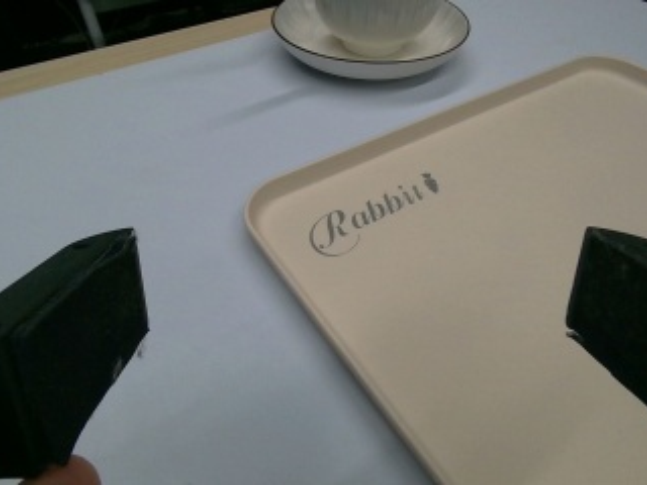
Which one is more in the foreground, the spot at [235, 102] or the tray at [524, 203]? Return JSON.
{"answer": "tray at [524, 203]"}
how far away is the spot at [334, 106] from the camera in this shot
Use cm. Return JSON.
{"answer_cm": 36.0}
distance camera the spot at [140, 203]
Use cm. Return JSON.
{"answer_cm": 28.0}
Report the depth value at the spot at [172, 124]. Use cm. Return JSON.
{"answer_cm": 34.0}
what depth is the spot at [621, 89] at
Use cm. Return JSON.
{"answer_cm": 38.1}
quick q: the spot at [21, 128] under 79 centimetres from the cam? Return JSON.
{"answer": true}
